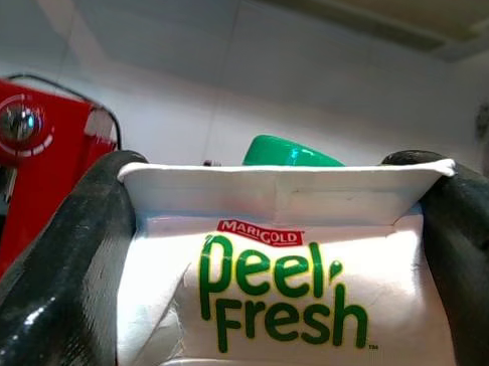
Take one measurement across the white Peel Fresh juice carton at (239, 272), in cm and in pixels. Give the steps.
Real span: about 5.7 cm
Opposite edges: (123, 272), (430, 272)
Span in the image = 430 - 123 = 307 px
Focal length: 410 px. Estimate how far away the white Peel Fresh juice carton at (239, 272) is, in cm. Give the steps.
Distance from the camera = focal length * real span / span in the image = 410 * 5.7 / 307 = 7.6 cm
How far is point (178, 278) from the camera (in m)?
0.073
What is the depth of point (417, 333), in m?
0.072
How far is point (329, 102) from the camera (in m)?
0.827
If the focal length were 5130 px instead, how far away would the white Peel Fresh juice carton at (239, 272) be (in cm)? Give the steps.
Distance from the camera = focal length * real span / span in the image = 5130 * 5.7 / 307 = 95.2 cm
